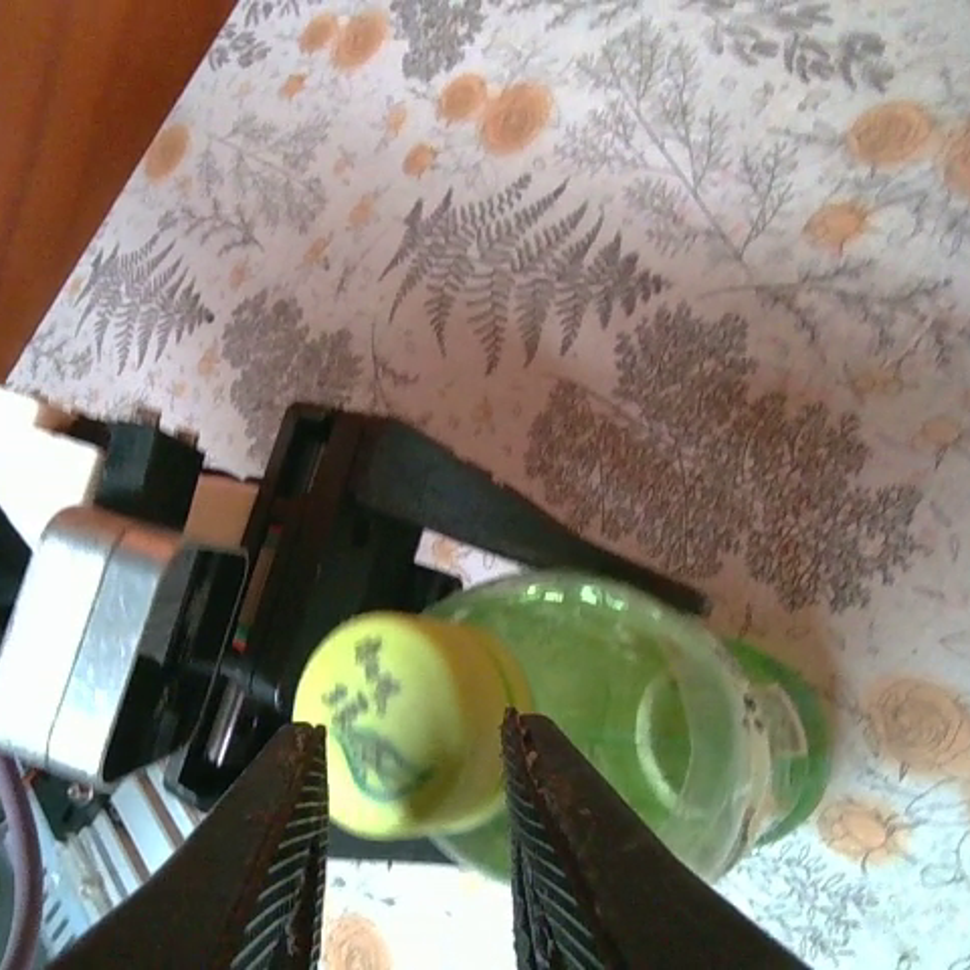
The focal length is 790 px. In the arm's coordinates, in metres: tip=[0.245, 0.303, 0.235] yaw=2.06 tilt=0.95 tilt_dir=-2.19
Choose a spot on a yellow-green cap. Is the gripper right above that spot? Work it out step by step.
Yellow-green cap: at (409, 696)
Spot straight below the gripper: (431, 756)
Error right in the image ≈ -0.003 m
Error up in the image ≈ 0.007 m
Image right, in the arm's axes = (cos(yaw), sin(yaw)) = (cos(2.06), sin(2.06)) = (-0.470, 0.883)
Image up, in the arm's axes = (-sin(yaw), cos(yaw)) = (-0.883, -0.470)
Move = error right × image right + error up × image up = -0.003 × (-0.470, 0.883) + 0.007 × (-0.883, -0.470) = (-0.005, -0.006) m
New position = tip + move = (0.245, 0.303) + (-0.005, -0.006) = (0.240, 0.297) m
Distance to move = √((-0.005)² + (-0.006)²) = 0.008 m
Lined up (within 0.02 m)? 0.008 < 0.02, so yes
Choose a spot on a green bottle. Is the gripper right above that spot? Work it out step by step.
Green bottle: at (702, 728)
Spot straight below the gripper: (431, 756)
Error right in the image ≈ 0.019 m
Error up in the image ≈ 0.004 m
Image right, in the arm's axes = (cos(yaw), sin(yaw)) = (cos(2.06), sin(2.06)) = (-0.470, 0.883)
Image up, in the arm's axes = (-sin(yaw), cos(yaw)) = (-0.883, -0.470)
Move = error right × image right + error up × image up = 0.019 × (-0.470, 0.883) + 0.004 × (-0.883, -0.470) = (-0.012, 0.015) m
New position = tip + move = (0.245, 0.303) + (-0.012, 0.015) = (0.233, 0.318) m
Distance to move = √((-0.012)² + 0.015²) = 0.019 m
Lined up (within 0.02 m)? 0.019 < 0.02, so yes
